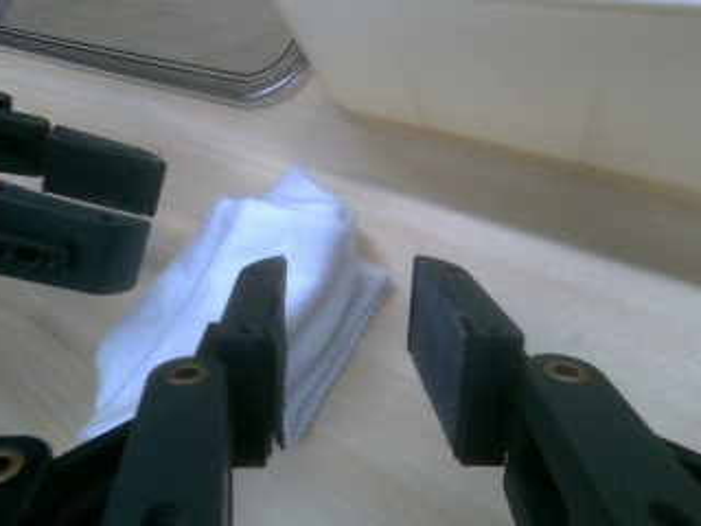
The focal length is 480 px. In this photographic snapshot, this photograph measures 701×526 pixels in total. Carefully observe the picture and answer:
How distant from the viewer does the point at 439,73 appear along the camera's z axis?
0.161 metres

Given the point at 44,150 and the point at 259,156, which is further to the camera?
the point at 259,156

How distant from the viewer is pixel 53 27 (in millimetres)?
280

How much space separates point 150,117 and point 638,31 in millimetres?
208

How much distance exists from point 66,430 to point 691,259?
0.241 metres

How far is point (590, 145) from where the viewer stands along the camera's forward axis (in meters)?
0.166

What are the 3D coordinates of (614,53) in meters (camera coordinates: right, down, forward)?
(0.065, -0.052, 0.125)

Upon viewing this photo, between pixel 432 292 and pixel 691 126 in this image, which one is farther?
pixel 691 126

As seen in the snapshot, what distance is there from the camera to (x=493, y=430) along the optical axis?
7.5 centimetres

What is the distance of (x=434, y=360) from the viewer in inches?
3.29

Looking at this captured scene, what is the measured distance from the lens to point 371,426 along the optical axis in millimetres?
163

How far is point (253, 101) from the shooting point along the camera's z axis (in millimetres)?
219

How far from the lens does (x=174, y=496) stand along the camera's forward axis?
46 millimetres

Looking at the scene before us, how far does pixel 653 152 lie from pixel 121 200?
0.575 ft

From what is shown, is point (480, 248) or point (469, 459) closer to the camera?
point (469, 459)

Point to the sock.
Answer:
(217,264)

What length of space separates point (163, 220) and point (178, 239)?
0.60 inches

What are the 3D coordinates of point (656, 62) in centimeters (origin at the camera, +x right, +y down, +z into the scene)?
(7.4, -4.9, 12.2)
